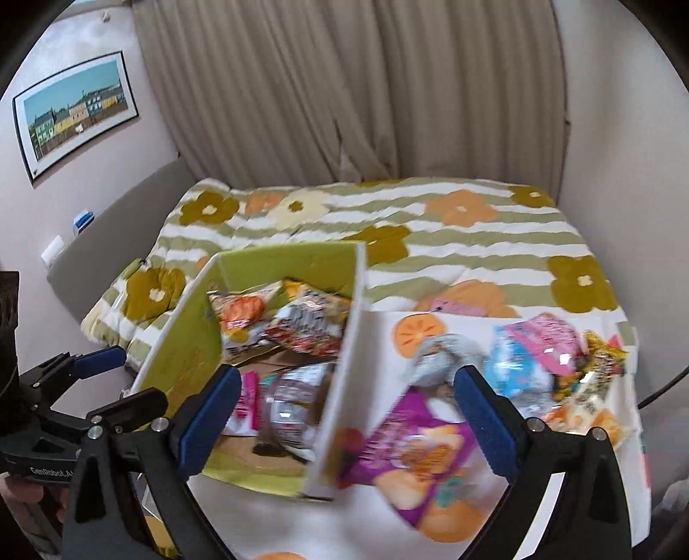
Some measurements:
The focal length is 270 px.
Checking: how far is the spot at [283, 241] from the brown snack bag at [293, 401]? In cm, please. Return JSON. Answer: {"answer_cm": 79.5}
Give the 3D distance separating the purple chip bag at [409, 444] and the spot at [286, 256]. In cm, please. Return JSON. Answer: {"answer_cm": 29.8}
The spot at [276, 247] to the silver packet at [435, 358], how far? In cm, please. Return JSON. Answer: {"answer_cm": 26.5}
Farther one, the purple chip bag at [409, 444] or the silver packet at [435, 358]? Return JSON. Answer: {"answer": "silver packet"}
Report the depth value at the spot at [247, 123]. In cm, please. Return JSON. Answer: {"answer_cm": 114.8}
What's the depth of the brown snack bag at [293, 401] in this frame? In cm, please. Return JSON. Answer: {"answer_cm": 25.3}
Checking: how far is the blue-pink packet at [534, 358] from my camera right now? In cm, please. Return JSON. Answer: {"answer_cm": 23.5}
